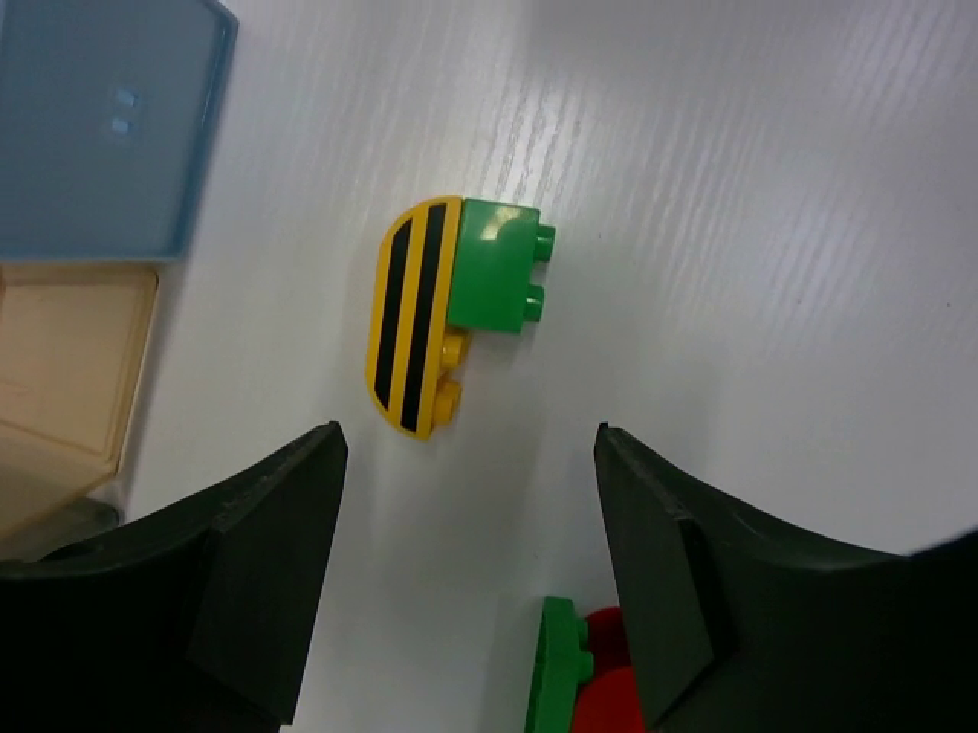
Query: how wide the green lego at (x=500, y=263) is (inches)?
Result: 0.8 in
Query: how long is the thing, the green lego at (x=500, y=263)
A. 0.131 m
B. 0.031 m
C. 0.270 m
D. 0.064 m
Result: B
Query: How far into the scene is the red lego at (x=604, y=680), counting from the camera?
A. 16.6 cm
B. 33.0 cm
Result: A
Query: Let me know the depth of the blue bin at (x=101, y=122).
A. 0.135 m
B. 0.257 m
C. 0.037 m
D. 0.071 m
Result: A
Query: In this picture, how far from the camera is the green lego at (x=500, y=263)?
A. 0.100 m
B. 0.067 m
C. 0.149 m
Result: C
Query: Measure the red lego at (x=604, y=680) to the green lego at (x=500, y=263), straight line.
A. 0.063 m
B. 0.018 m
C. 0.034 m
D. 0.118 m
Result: D
